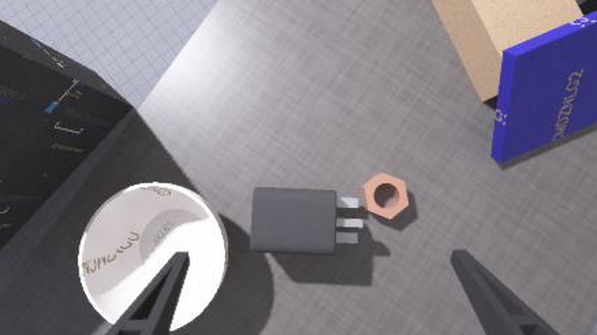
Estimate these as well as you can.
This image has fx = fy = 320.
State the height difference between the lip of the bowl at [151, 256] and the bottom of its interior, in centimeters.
3.3
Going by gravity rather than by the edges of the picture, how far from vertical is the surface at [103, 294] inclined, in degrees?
6
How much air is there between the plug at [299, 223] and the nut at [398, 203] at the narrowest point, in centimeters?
0.5
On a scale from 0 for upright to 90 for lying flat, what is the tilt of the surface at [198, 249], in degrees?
90
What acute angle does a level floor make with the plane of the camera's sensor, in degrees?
4
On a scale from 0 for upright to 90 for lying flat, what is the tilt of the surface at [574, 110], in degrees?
45
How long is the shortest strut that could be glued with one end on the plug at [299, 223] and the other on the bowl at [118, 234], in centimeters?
1.4
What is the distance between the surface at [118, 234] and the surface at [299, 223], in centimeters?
11.8
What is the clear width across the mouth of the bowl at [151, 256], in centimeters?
7.9
